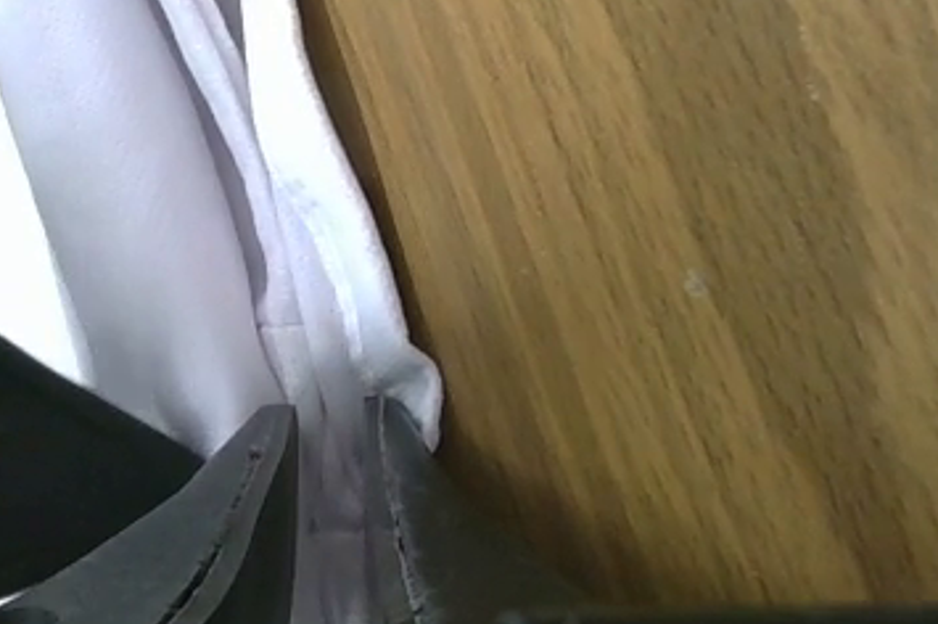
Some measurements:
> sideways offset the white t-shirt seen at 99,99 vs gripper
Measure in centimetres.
left: 3.6 centimetres
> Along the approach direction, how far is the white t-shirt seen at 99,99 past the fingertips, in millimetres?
44 millimetres
